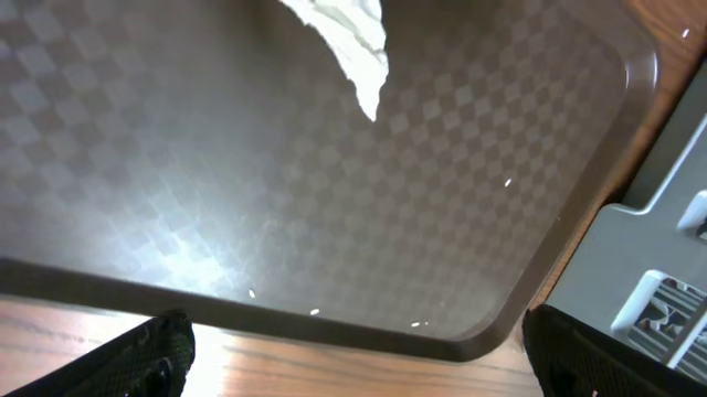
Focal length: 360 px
* **the wrapper near [348, 39] separation from fingertips (m):** 0.152
